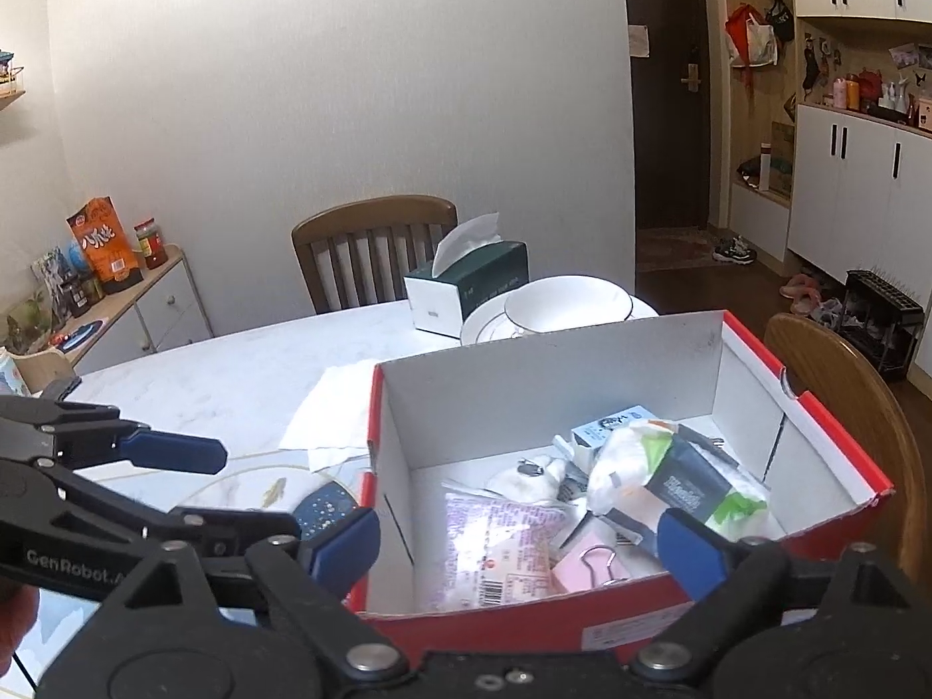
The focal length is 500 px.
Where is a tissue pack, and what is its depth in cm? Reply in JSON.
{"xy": [492, 270], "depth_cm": 59.0}
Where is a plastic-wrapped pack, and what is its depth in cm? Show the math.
Position in the image: (496, 540)
Endpoints: (447, 551), (550, 563)
Size in pixels = √((550 - 447)² + (563 - 551)²) = 104 px
True size ≈ 5.8 cm
Distance = focal length · true size / size in pixels = 500 · 5.8 / 104 = 27.9 cm
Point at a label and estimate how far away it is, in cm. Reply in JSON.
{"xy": [644, 626], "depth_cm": 22.5}
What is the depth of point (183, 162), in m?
0.994
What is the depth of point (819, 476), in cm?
27.1
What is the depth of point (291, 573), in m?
0.076
